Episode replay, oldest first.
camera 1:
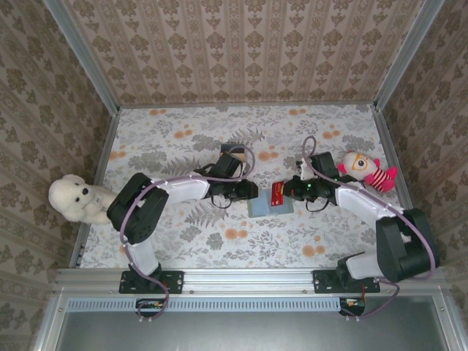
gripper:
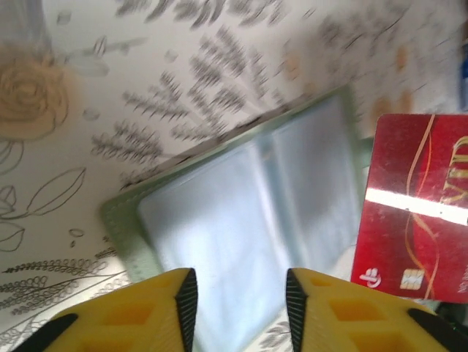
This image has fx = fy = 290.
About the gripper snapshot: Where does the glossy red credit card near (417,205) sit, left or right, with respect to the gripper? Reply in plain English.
That's right.

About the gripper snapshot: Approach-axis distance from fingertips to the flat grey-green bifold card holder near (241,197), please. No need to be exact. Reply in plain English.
2 inches or so.

